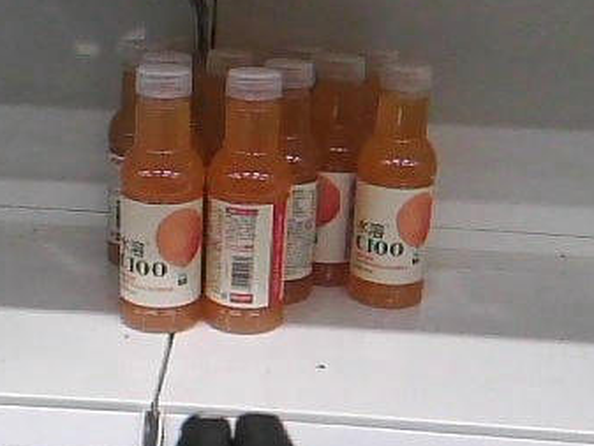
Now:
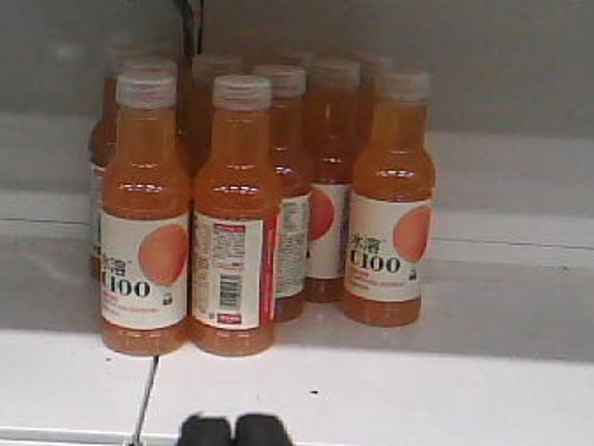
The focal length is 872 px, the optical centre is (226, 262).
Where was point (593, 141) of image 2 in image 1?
[590, 134]
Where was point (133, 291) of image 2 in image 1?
[150, 271]
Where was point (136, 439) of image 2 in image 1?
[154, 408]
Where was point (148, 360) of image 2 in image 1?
[164, 337]
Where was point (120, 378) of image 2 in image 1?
[138, 352]
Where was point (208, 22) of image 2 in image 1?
[221, 18]
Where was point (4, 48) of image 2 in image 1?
[26, 43]
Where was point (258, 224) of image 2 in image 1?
[268, 209]
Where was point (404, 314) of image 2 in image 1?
[407, 297]
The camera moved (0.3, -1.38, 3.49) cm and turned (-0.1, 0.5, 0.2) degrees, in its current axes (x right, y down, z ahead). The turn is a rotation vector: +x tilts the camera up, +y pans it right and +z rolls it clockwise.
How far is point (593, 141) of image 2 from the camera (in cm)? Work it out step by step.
Same point in image 1: (590, 134)
Lens distortion: small
With the camera's turn undone = (590, 134) rotated by (0.1, -0.5, -0.2) degrees = (581, 132)
Shift in x = 581 - 593 = -12 px
Pixels from centre = 581 - 226 = 355 px
Depth = (focal length × move right - pixels from centre × move ahead) / shift = (872 × 0.3 - 355 × 3.49) / (-12) = (261.6 - 1238.95) / (-12) = -977.35 / (-12) = 81.4 cm
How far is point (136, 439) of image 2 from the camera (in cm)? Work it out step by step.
Same point in image 1: (154, 408)
Lens distortion: small
With the camera's turn undone = (154, 408) rotated by (0.1, -0.5, -0.2) degrees = (147, 407)
Shift in y = 407 - 439 = -32 px
Pixels from centre = 407 - 262 = 145 px
Depth = (focal length × move down - pixels from centre × move ahead) / shift = (872 × (-1.38) - 145 × 3.49) / (-32) = (-1203.36 - 506.05) / (-32) = -1709.41 / (-32) = 53.4 cm
